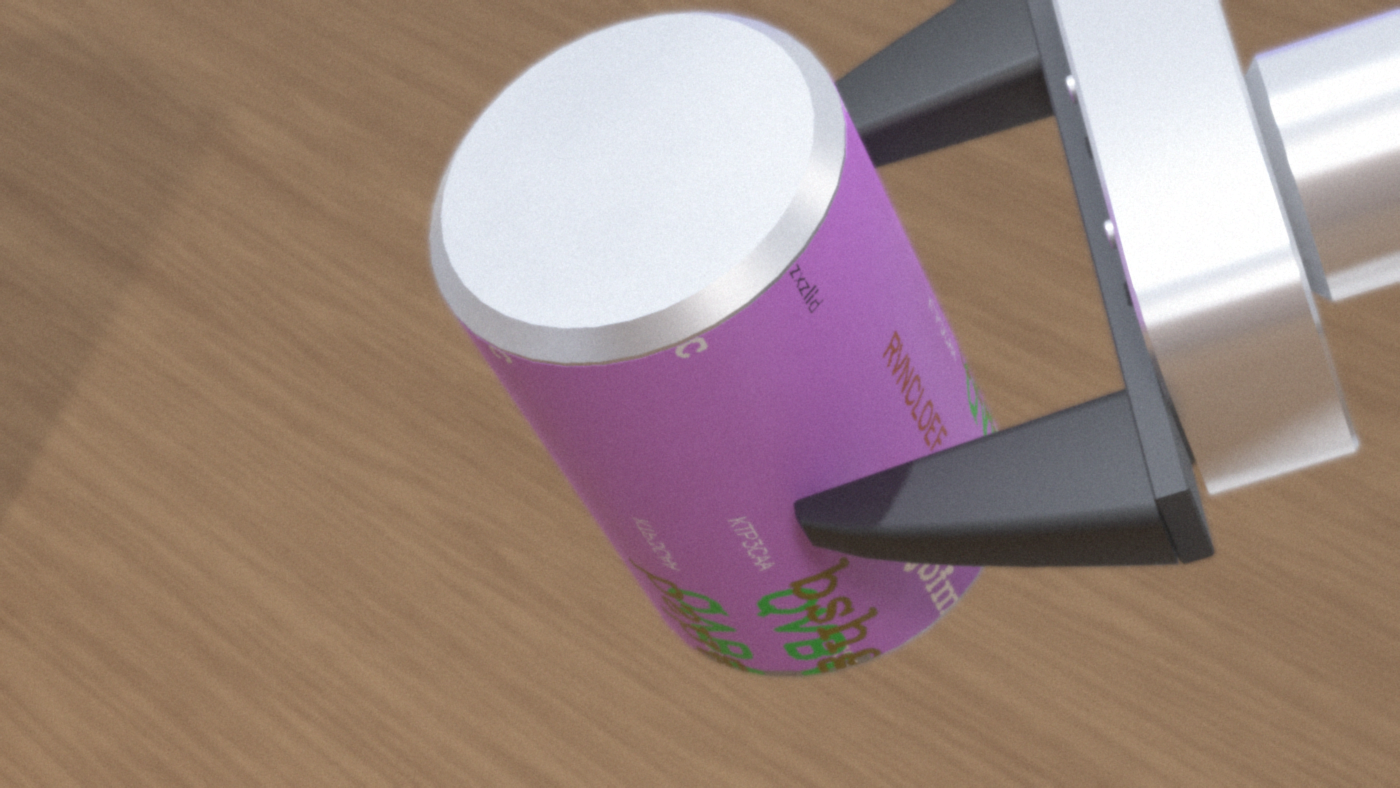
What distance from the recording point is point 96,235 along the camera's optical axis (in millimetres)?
2940

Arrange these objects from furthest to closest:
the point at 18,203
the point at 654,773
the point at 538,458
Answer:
1. the point at 18,203
2. the point at 538,458
3. the point at 654,773

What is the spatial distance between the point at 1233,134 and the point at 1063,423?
0.06 meters

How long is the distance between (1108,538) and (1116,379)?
2.35 m

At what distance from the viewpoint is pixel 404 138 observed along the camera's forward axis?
3198mm

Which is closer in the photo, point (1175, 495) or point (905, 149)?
point (1175, 495)

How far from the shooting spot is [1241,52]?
3.59m

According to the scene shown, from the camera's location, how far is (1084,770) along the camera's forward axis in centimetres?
223.8

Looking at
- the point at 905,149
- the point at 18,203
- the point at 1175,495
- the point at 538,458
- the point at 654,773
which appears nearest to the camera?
the point at 1175,495

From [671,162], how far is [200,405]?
2200mm

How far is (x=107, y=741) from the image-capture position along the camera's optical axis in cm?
219.0

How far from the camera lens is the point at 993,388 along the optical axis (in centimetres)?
277.5

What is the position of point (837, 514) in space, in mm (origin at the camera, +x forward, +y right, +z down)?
(503, 23, 20)

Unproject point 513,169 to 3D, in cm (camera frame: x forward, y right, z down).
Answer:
(50.4, -3.1, -3.8)

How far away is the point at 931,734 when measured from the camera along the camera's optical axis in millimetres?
2267

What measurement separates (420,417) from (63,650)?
0.47 metres

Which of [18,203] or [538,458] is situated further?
[18,203]

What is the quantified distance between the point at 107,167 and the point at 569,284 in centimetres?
267.3

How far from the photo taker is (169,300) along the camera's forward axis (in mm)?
2825

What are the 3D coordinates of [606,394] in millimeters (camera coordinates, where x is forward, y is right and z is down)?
(485, -15, 0)

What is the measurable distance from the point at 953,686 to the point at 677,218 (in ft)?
6.14

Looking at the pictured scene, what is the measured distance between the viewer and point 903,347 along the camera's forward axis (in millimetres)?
511
